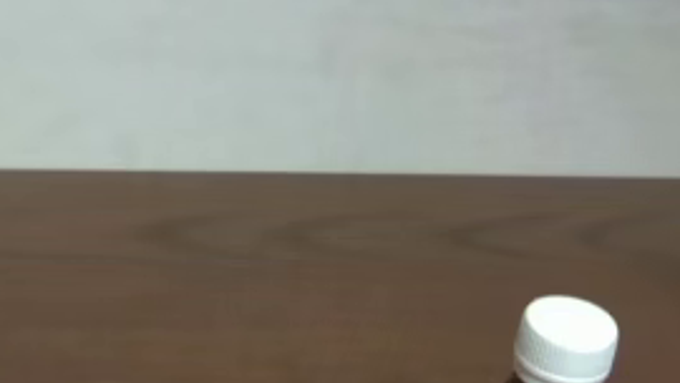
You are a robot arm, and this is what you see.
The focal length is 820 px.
**Question:** Depth of point (207, 260) from the viewer, in inches?
**Answer:** Depth: 19.7in.

**Question:** Taking 10in as the threshold, is point (487, 1) beyond it from the camera?
**Answer:** Yes

**Question:** In this picture, how far from the camera is point (595, 291), in inches?
**Answer:** Around 19.7in.

